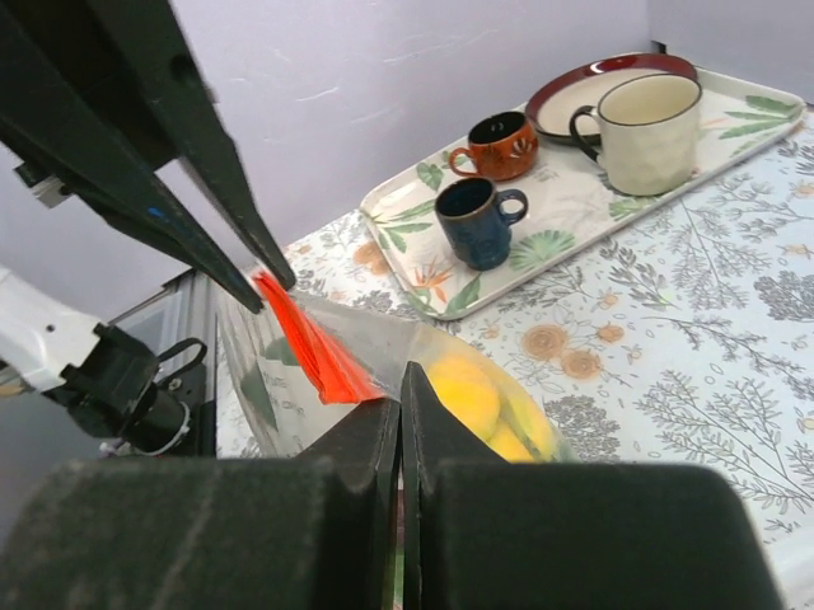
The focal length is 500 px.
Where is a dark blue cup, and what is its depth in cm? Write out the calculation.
Location: (473, 219)
Opposite edges: (434, 203), (510, 235)
Span in pixels = sqrt((510 - 434)**2 + (235 - 203)**2) = 82 px
True span ~ 8.3 cm
Depth = focal length * true span / span in pixels = 500 * 8.3 / 82 = 50.6 cm
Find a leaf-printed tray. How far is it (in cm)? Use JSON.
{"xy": [575, 209], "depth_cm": 53.5}
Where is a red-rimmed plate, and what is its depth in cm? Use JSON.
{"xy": [580, 88], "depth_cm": 68.2}
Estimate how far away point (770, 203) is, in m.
0.449
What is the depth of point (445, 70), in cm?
70.0
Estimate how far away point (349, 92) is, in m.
0.687
